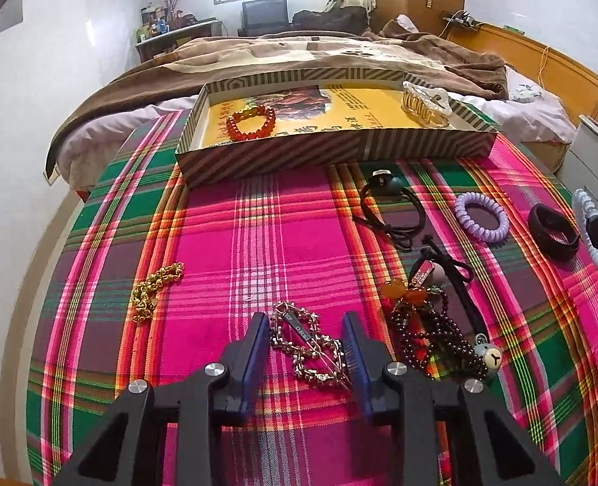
[request] Farther one, the surface at <381, 198> or the surface at <178, 310>? Return JSON.
[reply] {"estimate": "surface at <381, 198>"}
[request] Quick check: how far is the surface at <383, 49> from the surface at <409, 370> in cm? Return JSON.
[reply] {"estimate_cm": 143.0}
[request] Between the surface at <393, 117> and the surface at <409, 370>, which is nearer the lens? Return JSON.
[reply] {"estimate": "surface at <409, 370>"}
[request] Range to the surface at <254, 253> in cm? Return JSON.
[reply] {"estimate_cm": 15.9}
